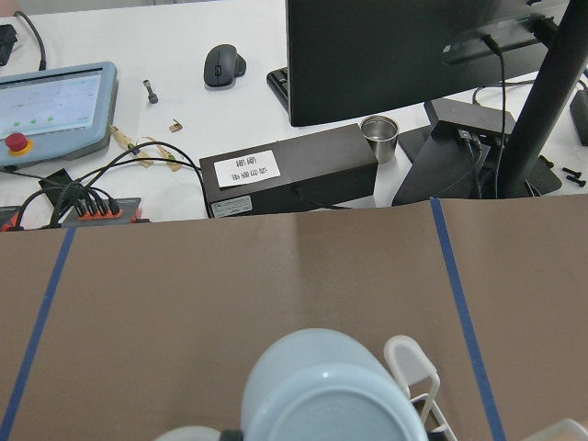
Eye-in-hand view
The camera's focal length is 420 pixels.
Of pixel (x=200, y=414) and pixel (x=140, y=19), the more distant from the viewpoint is pixel (x=140, y=19).
Of pixel (x=239, y=240) and pixel (x=449, y=326), the more distant from the viewpoint is pixel (x=239, y=240).
Of pixel (x=83, y=16) and pixel (x=189, y=245), the more distant from the viewpoint is pixel (x=83, y=16).
The camera is separated from pixel (x=169, y=162) by 66cm.
A string stretched from pixel (x=83, y=16) to pixel (x=140, y=19) would measure 14cm.
